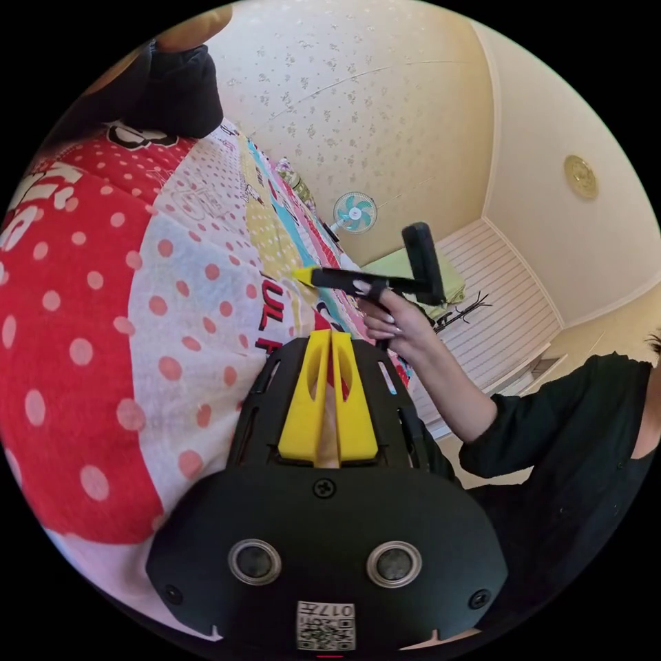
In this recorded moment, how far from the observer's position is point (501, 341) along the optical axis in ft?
7.272

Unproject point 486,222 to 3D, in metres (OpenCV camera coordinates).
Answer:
(2.783, -2.120, 2.494)

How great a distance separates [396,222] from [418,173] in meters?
0.721

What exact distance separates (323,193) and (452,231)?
8.042ft

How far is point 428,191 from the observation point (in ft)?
6.104

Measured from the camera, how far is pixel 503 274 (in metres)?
2.315

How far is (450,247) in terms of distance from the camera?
273.6cm

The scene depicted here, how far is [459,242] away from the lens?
8.800 feet

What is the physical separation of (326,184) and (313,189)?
0.135m

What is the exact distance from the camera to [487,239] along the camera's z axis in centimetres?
247.5

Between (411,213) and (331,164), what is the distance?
1330mm

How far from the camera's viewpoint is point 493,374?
2.201 m

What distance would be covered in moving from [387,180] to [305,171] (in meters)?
0.906

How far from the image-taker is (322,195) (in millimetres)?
1585

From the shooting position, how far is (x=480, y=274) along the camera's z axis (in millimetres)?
2489

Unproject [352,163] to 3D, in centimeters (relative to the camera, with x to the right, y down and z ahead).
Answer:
(17.0, -161.7, 136.0)

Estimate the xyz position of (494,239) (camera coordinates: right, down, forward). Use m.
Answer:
(2.781, -1.708, 2.418)

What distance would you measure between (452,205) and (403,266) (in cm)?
126.3
